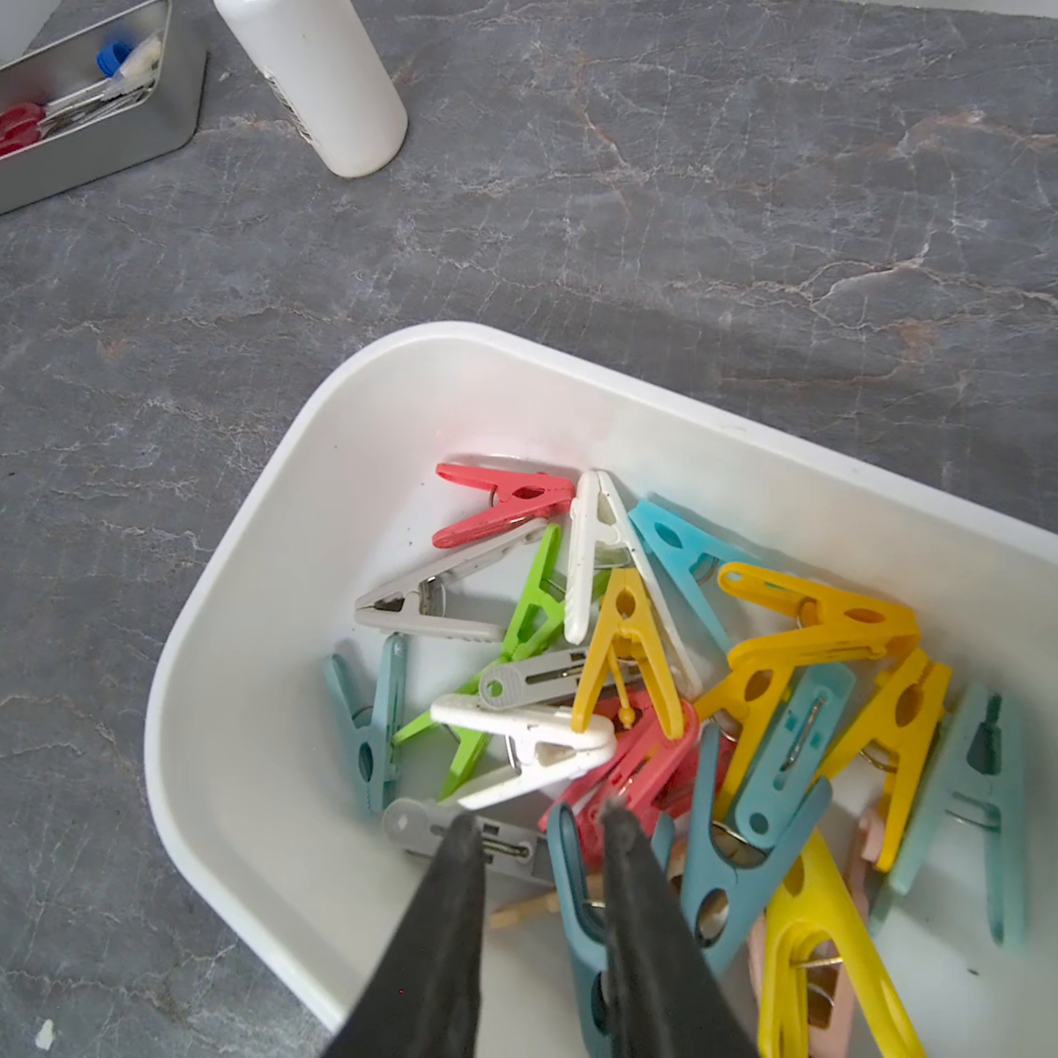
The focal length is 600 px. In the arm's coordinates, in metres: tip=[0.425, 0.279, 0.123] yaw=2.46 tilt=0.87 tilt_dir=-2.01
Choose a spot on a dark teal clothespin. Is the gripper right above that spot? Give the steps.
Dark teal clothespin: at (569, 870)
Spot straight below the gripper: (609, 818)
Offset right in the image ≈ -0.012 m
Offset up in the image ≈ -0.012 m
Image right, in the arm's axes = (cos(yaw), sin(yaw)) = (cos(2.46), sin(2.46)) = (-0.777, 0.630)
Image up, in the arm's axes = (-sin(yaw), cos(yaw)) = (-0.630, -0.777)
Move = offset right * image right + offset up * image up = -0.012 * (-0.777, 0.630) + (-0.012) * (-0.630, -0.777) = (0.017, 0.002) m
Goal = tip + move = (0.425, 0.279) + (0.017, 0.002) = (0.442, 0.281) m
Length of the move = sqrt(0.017^2 + 0.002^2) = 0.017 m
Lined up (within 0.02 m)? 0.017 < 0.02, so yes
